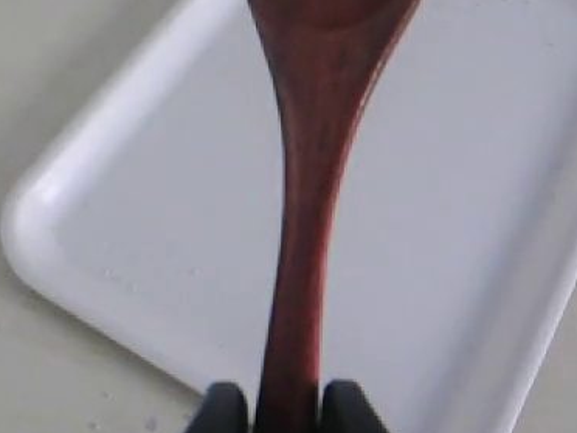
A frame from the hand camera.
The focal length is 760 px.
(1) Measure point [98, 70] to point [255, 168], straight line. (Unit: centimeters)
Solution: About 8.1 centimeters.
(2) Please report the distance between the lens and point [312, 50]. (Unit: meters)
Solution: Its depth is about 0.114 meters.
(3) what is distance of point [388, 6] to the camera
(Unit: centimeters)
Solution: Roughly 11.6 centimeters.
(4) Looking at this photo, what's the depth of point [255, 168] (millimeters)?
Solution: Estimated at 313 millimeters.
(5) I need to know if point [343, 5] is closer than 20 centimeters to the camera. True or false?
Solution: True.
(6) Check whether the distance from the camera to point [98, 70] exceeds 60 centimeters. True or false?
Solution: False.
